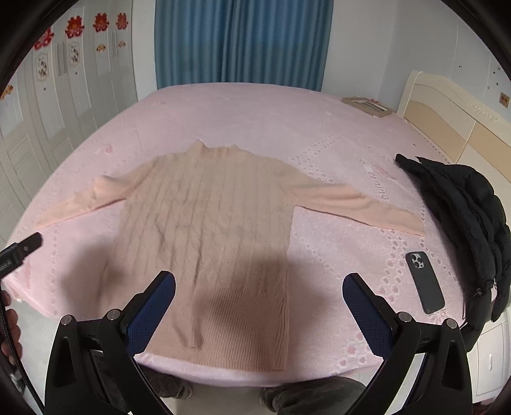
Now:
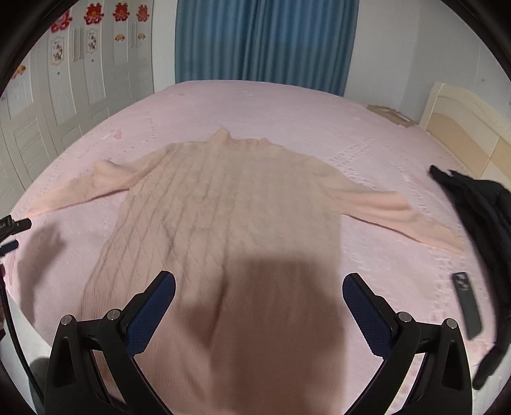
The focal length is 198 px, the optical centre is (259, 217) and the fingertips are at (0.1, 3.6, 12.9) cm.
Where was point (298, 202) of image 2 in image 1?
[257, 199]
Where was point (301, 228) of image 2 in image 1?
[259, 220]
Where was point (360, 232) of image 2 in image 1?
[312, 220]
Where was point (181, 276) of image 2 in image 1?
[170, 260]
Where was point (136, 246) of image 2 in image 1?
[136, 243]
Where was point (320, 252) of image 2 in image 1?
[272, 239]
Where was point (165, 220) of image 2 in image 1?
[157, 220]
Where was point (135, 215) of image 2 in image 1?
[133, 219]
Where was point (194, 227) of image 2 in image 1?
[178, 224]
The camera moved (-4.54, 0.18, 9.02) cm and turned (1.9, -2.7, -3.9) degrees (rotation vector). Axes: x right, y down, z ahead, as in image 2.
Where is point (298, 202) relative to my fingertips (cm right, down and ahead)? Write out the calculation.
Match in image 1: (257, 199)
Lens distortion: small
Without the rotation = (257, 199) rotated by (-1.9, 2.7, 3.9) degrees = (267, 206)
Parallax in x = 267 - 298 = -31 px
Pixels from centre = 267 - 259 = 8 px
Depth = (focal length * move right - pixels from centre * move ahead) / parallax = (198 * (-4.54) - 8 * 9.02) / (-31) = (-898.92 - 72.16) / (-31) = -971.08 / (-31) = 31.3 cm
Right of the camera = (x - centre x) * depth / focal length = (298 - 259) * 31.3 / 198 = 6.2 cm
Down from the camera = (y - centre y) * depth / focal length = (202 - 217) * 31.3 / 198 = -2.4 cm
From the fingertips = (right, down, depth) - fingertips = (6.2, -2.4, 31.3) - (0.1, 3.6, 12.9) = (6.1, -6.0, 18.4) cm
Is that point where the fingertips would close? no
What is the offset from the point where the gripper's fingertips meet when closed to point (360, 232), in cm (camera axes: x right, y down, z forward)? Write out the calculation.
Match in image 1: (312, 220)
Lens distortion: too large to triangulate
Depth: about 29.8 cm
Right of the camera: about 16.9 cm
Down from the camera: about 2.5 cm
From the fingertips = (right, down, depth) - fingertips = (16.9, 2.5, 29.8) - (0.1, 3.6, 12.9) = (16.8, -1.1, 16.9) cm
Is that point where the fingertips would close? no
